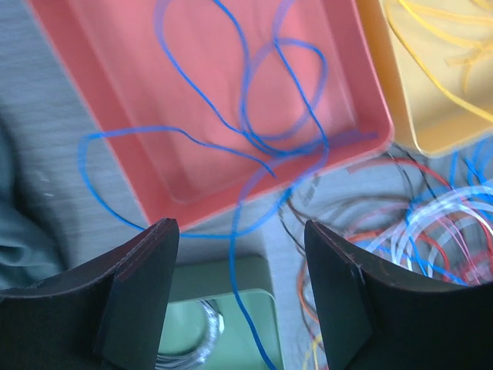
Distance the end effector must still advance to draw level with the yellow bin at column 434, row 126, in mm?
The yellow bin at column 434, row 126 is 116 millimetres ahead.
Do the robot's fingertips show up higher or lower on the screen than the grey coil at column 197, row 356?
The robot's fingertips are higher in the shot.
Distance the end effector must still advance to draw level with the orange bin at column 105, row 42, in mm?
The orange bin at column 105, row 42 is 157 millimetres ahead.
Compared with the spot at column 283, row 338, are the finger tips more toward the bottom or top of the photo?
The finger tips are closer to the top edge than the spot at column 283, row 338.
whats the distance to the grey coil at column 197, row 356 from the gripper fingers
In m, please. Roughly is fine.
0.23 metres from the fingertips.
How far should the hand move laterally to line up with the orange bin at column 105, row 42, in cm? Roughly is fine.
Roughly 11 centimetres left.
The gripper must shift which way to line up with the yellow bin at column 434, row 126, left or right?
Looks like right.
